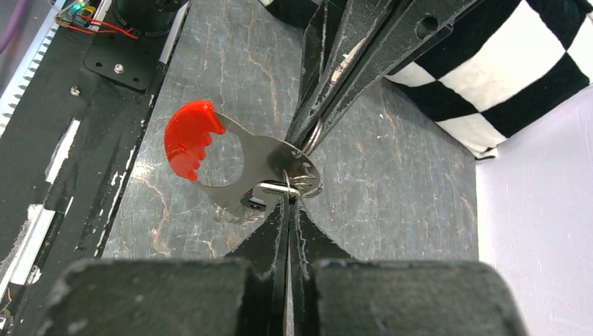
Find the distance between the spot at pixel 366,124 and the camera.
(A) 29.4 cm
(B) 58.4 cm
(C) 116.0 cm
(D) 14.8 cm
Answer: B
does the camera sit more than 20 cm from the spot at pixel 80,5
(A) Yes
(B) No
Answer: A
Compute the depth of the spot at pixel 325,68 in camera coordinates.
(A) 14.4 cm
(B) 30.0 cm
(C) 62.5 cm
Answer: A
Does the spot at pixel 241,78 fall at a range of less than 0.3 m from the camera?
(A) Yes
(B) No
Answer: B
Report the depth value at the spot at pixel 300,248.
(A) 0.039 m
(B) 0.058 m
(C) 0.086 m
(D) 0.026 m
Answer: C
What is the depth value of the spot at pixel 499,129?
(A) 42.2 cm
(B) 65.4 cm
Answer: B
